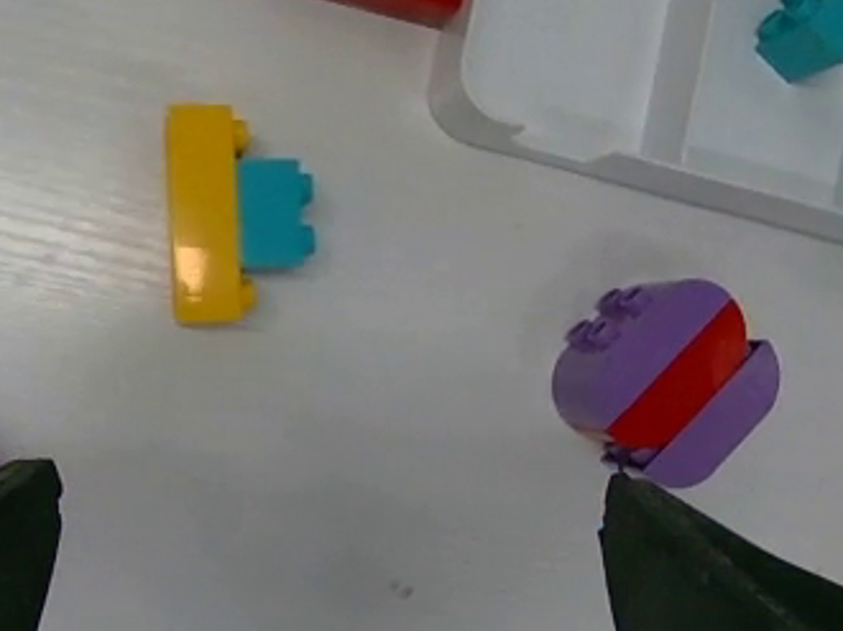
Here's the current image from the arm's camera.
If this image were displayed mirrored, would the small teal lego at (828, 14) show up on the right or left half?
left
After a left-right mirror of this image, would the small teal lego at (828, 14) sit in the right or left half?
left
